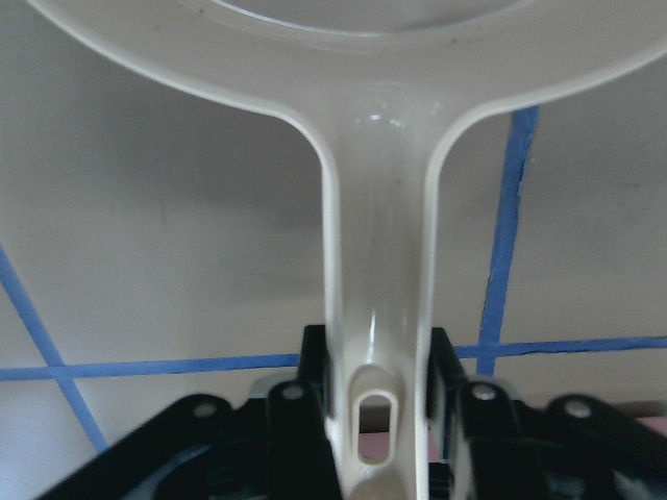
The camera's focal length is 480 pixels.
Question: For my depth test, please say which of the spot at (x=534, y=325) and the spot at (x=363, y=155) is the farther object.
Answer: the spot at (x=534, y=325)

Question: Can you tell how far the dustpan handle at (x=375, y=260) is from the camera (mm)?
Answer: about 155 mm

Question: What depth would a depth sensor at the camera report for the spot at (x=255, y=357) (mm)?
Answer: about 249 mm

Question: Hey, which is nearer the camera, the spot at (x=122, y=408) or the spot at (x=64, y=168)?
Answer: the spot at (x=64, y=168)

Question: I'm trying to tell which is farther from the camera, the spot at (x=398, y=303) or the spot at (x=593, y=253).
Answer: the spot at (x=593, y=253)

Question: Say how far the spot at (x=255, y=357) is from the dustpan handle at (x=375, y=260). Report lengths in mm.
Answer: about 120 mm

